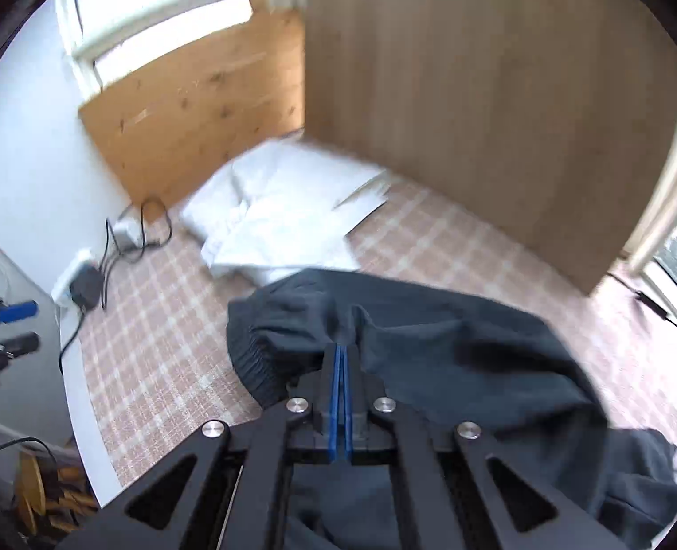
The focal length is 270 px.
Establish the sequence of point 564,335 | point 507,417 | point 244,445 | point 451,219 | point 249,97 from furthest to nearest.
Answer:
point 249,97 > point 451,219 > point 564,335 > point 507,417 > point 244,445

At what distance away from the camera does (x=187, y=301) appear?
0.921 feet

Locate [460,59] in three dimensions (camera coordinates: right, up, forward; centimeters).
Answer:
(12.8, 22.7, 19.6)

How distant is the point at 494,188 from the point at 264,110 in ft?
1.41

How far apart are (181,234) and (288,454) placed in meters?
0.38

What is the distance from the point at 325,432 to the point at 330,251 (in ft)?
0.76

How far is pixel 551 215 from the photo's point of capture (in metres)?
0.23

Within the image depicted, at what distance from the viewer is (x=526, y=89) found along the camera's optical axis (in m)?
0.17

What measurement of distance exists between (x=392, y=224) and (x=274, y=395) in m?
0.24

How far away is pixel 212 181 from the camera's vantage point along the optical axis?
37.2 cm

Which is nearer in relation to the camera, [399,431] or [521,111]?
[399,431]

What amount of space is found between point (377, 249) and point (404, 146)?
0.508ft

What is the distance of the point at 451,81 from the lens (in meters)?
0.22

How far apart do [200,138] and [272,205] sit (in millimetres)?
249

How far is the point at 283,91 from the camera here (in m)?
0.45

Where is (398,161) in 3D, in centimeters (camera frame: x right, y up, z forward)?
(8.4, 15.9, 35.3)

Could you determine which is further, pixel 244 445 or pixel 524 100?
pixel 524 100

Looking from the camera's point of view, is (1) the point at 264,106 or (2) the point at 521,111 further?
(1) the point at 264,106

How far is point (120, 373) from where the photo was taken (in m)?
0.23

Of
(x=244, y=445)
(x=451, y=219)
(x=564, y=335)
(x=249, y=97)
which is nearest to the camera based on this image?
(x=244, y=445)

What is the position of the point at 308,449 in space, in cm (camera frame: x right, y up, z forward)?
(-0.8, -4.7, 6.2)

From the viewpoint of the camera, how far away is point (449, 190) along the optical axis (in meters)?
0.33

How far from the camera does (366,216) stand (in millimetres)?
324
